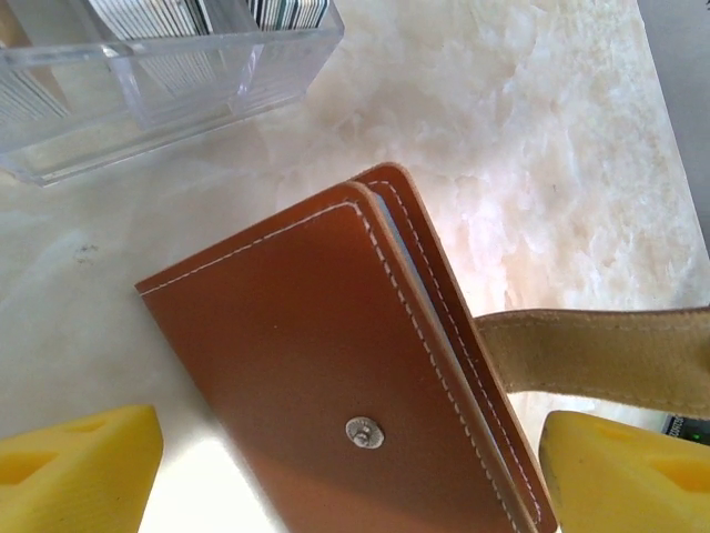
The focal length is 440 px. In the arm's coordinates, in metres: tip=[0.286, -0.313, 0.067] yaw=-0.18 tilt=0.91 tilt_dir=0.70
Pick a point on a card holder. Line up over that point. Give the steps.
Card holder: at (323, 355)
Spot straight below the gripper: (351, 429)
Gap right in the picture ≈ -0.008 m
Gap up in the picture ≈ 0.016 m
Picture right, in the arm's axes = (cos(yaw), sin(yaw)) = (cos(-0.18), sin(-0.18)) = (0.984, -0.179)
Picture up, in the arm's axes = (-sin(yaw), cos(yaw)) = (0.179, 0.984)
Move = gap right * picture right + gap up * picture up = -0.008 * (0.984, -0.179) + 0.016 * (0.179, 0.984) = (-0.005, 0.017) m
Target = tip + move = (0.286, -0.313) + (-0.005, 0.017) = (0.281, -0.296) m
Length of the move = sqrt((-0.005)^2 + 0.017^2) = 0.018 m
Lined up before the move (within 0.02 m)? 0.018 < 0.02, so yes
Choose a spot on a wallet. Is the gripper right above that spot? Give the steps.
Wallet: at (300, 344)
Spot straight below the gripper: (351, 429)
Gap right in the picture ≈ -0.011 m
Gap up in the picture ≈ 0.018 m
Picture right, in the arm's axes = (cos(yaw), sin(yaw)) = (cos(-0.18), sin(-0.18)) = (0.984, -0.179)
Picture up, in the arm's axes = (-sin(yaw), cos(yaw)) = (0.179, 0.984)
Move = gap right * picture right + gap up * picture up = -0.011 * (0.984, -0.179) + 0.018 * (0.179, 0.984) = (-0.008, 0.020) m
Target = tip + move = (0.286, -0.313) + (-0.008, 0.020) = (0.278, -0.293) m
Length of the move = sqrt((-0.008)^2 + 0.020^2) = 0.022 m
Lined up (within 0.02 m)? 0.022 >= 0.02, so no
